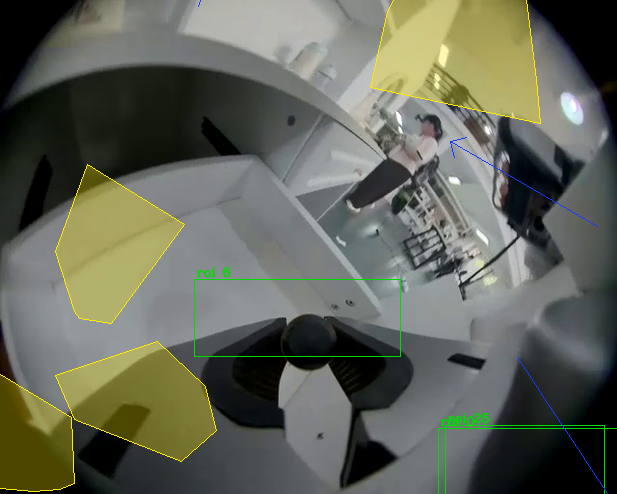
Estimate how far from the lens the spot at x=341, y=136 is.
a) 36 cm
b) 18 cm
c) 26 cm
b
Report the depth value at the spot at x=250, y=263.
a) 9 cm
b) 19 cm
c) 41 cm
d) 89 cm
b
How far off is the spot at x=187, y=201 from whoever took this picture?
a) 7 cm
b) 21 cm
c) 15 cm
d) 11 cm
c
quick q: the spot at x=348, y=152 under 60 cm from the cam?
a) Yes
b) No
a
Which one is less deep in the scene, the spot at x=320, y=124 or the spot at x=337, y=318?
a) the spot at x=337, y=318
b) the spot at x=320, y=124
a
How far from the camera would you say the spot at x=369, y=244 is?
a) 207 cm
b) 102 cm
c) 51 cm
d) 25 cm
a
